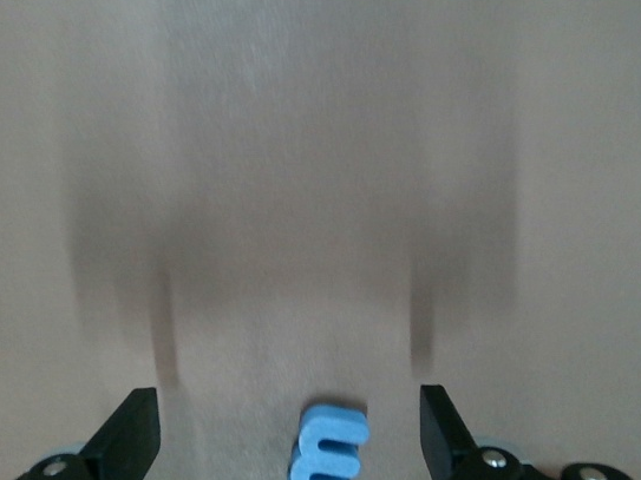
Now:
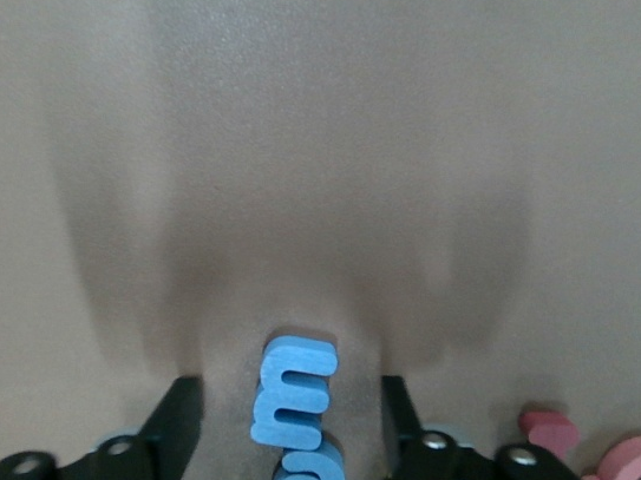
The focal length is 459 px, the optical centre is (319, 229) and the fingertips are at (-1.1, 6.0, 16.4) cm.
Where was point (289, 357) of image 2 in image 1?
[326, 428]
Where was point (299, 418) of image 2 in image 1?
out of view
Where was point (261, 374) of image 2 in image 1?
[300, 442]
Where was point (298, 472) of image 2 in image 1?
out of view
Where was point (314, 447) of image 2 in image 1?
out of view
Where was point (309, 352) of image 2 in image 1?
[344, 423]
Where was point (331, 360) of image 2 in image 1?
[364, 430]
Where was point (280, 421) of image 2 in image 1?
out of view
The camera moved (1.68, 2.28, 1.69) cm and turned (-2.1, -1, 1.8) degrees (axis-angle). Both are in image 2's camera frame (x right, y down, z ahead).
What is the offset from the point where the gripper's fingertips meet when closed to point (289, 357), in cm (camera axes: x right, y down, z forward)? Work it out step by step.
Same point in image 1: (326, 428)
Lens distortion: small
Without the rotation = (326, 428) rotated by (2.1, 1, -1.8) degrees = (340, 408)
Parallax in x = 340 − 289 = 51 px
Pixels from centre = 340 − 319 = 21 px
Depth = (focal length × move right − pixels from centre × move ahead) ÷ parallax = (459 × 1.68 − 21 × 1.69) ÷ 51 = (771.12 − 35.49) ÷ 51 = 735.63 ÷ 51 = 14.4 cm
Right of the camera = (x − centre x) × depth ÷ focal length = (289 − 319) × 14.4 ÷ 459 = -0.9 cm
Down from the camera = (y − centre y) × depth ÷ focal length = (357 − 229) × 14.4 ÷ 459 = 4.0 cm
From the fingertips = (right, down, depth) − fingertips = (-0.9, 4.0, 14.4) − (-1.1, 6.0, 16.4) = (0.2, -2.0, -2.0) cm
Between the fingers? no
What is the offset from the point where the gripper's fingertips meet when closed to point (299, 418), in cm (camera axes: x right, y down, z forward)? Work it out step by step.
Same point in image 1: out of view, so can't triangulate
Estimated depth ≈ 15.2 cm
Right of the camera = (x − centre x) × depth ÷ focal length = (299 − 319) × 15.2 ÷ 459 = -0.7 cm
Down from the camera = (y − centre y) × depth ÷ focal length = (418 − 229) × 15.2 ÷ 459 = 6.3 cm
From the fingertips = (right, down, depth) − fingertips = (-0.7, 6.3, 15.2) − (-1.1, 6.0, 16.4) = (0.4, 0.3, -1.2) cm
Between the fingers? yes
